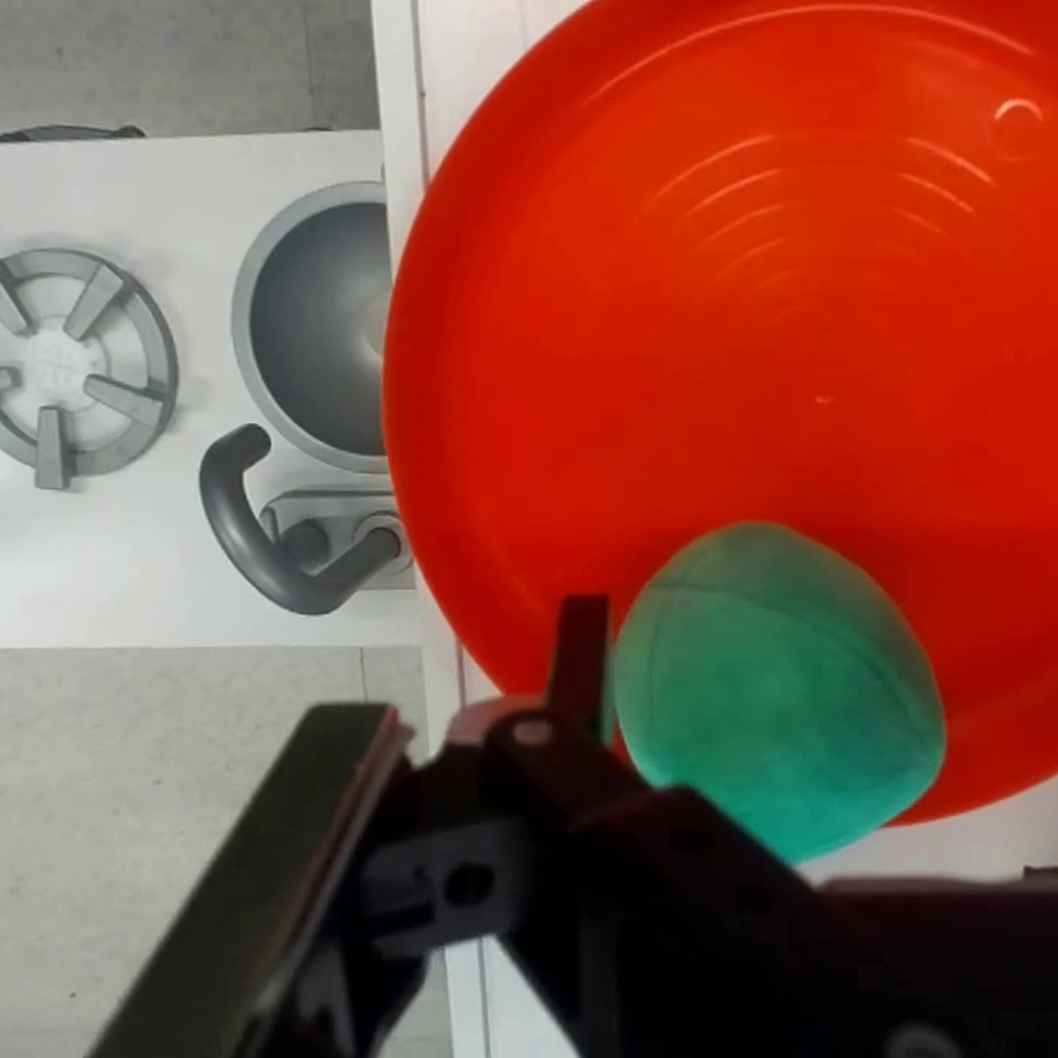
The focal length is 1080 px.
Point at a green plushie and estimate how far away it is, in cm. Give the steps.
Pixel: (770, 666)
Opposite edges: (633, 604), (935, 778)
Size in pixels = √((935 − 633)² + (778 − 604)²) = 349 px
Physical size ≈ 6.4 cm
Depth = focal length × physical size ÷ size in pixels = 1080 × 6.4 ÷ 349 = 19.8 cm
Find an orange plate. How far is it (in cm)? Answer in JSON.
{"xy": [850, 276], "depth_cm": 22.7}
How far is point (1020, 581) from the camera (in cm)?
23.4
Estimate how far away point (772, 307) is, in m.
0.230
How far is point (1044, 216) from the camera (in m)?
0.218
